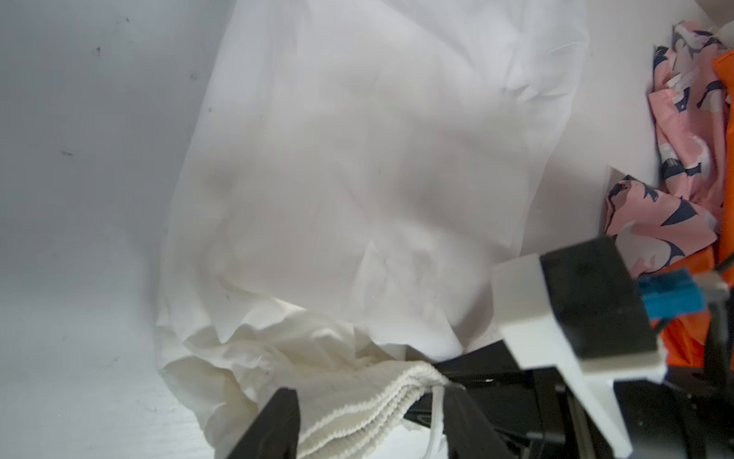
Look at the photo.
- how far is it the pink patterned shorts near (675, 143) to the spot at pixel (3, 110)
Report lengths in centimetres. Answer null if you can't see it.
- 62.5 cm
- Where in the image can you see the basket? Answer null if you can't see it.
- null
